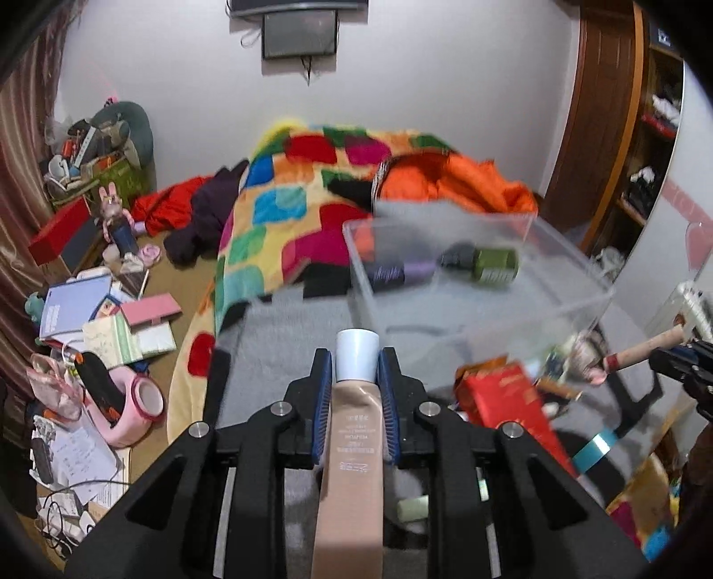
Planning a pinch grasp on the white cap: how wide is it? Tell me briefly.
The white cap has a width of 0.7 in.
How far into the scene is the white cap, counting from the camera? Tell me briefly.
The white cap appears at a camera distance of 4.7 in.
